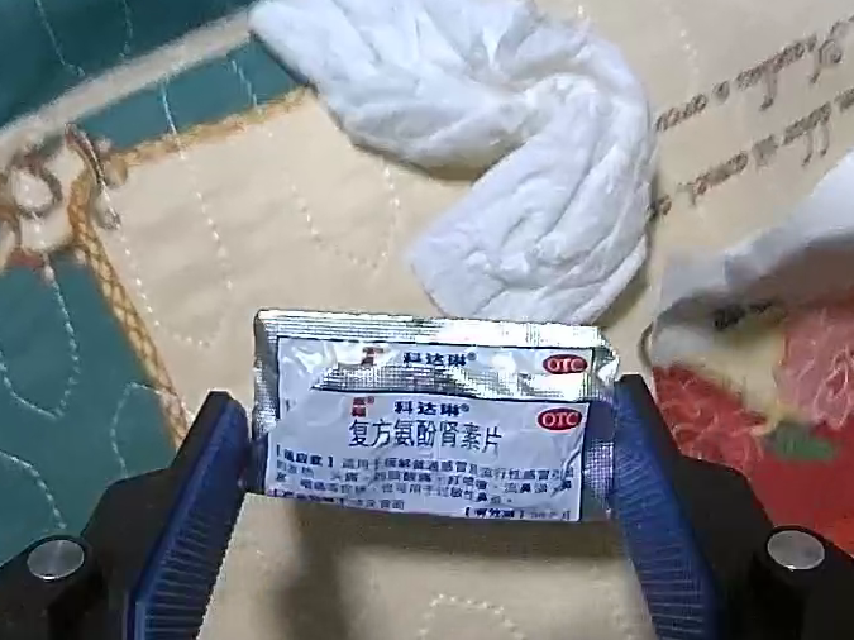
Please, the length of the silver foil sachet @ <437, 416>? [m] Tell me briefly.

Roughly 0.052 m.

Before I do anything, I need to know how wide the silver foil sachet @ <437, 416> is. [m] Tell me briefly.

Around 0.030 m across.

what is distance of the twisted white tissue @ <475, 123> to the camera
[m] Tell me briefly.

Roughly 0.161 m from the viewpoint.

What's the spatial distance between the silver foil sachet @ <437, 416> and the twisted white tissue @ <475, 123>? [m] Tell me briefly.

I'd say 0.070 m.

